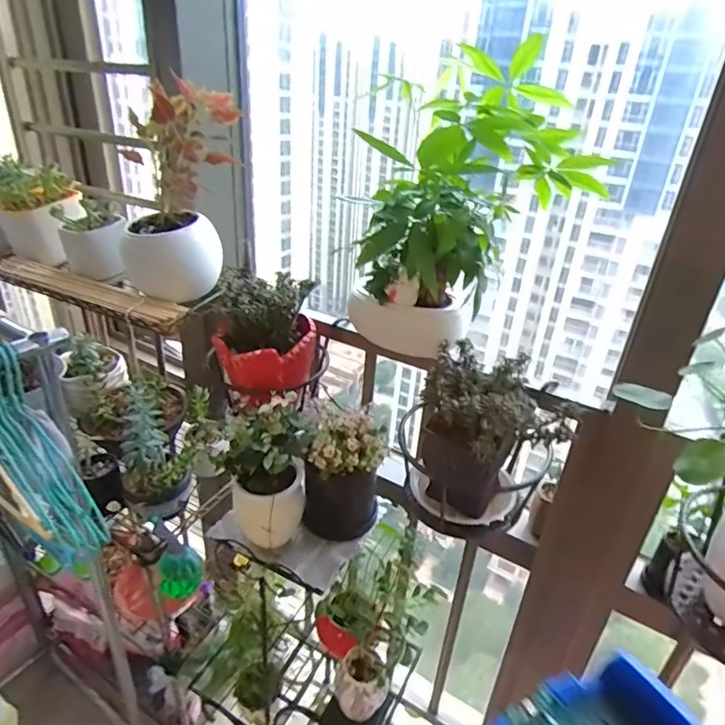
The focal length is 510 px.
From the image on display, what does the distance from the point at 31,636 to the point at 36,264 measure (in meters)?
1.070

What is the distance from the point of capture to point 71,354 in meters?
1.323

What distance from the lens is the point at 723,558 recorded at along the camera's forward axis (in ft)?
1.920

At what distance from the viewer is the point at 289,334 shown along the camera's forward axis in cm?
88.8

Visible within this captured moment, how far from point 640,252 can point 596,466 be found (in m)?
0.344

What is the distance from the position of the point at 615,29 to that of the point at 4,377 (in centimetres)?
132.2

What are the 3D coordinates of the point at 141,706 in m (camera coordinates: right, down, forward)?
(-0.569, 0.885, 1.305)

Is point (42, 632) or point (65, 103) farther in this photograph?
point (42, 632)

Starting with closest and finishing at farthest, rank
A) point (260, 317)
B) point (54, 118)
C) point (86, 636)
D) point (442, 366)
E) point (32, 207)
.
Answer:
1. point (442, 366)
2. point (260, 317)
3. point (32, 207)
4. point (54, 118)
5. point (86, 636)

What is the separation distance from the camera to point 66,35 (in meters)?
1.145

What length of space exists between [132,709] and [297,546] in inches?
31.85

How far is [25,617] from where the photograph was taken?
1440 millimetres

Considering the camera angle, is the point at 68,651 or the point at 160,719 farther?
the point at 68,651

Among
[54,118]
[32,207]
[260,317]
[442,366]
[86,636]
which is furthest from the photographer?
[86,636]

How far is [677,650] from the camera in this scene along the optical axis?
2.842 feet

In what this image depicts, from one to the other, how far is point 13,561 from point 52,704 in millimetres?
420

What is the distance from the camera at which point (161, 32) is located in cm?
86.6

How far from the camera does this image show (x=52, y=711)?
4.650 feet

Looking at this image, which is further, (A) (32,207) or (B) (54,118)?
(B) (54,118)

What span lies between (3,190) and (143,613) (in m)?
1.071

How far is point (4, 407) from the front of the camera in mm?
728

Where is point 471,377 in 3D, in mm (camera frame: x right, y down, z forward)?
(145, 20, 674)

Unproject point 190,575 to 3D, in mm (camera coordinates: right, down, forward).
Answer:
(-341, 423, 1007)
